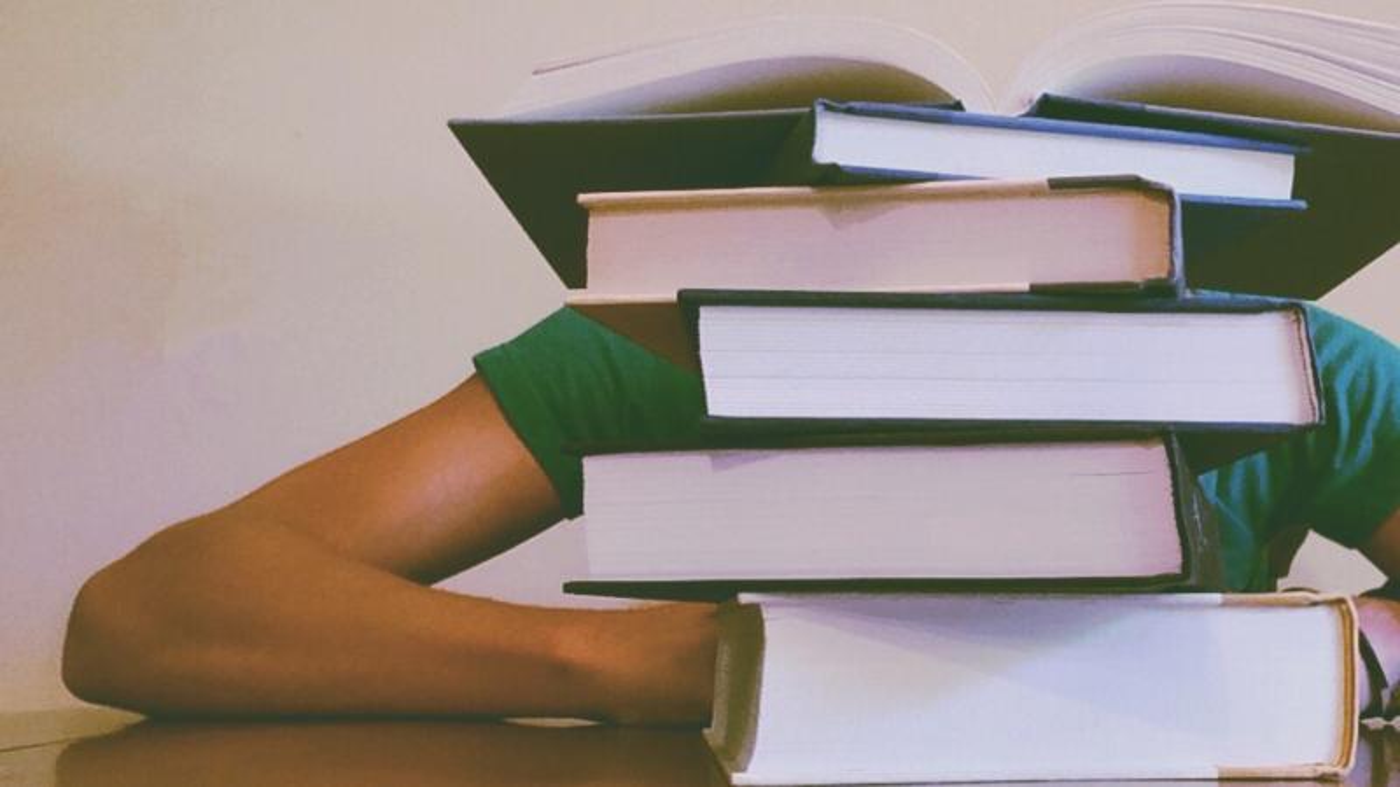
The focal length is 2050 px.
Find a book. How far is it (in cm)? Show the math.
Location: (896, 518)
Edge pixels: (581, 518), (1206, 513)
Apparent size = sqrt((1206 - 581)^2 + (518 - 513)^2) = 625 px
True size: about 17.5 cm
Distance = focal length * true size / apparent size = 2050 * 17.5 / 625 = 57.4 cm
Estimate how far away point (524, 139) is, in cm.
61.6
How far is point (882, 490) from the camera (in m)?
0.57
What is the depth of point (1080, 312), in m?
0.57
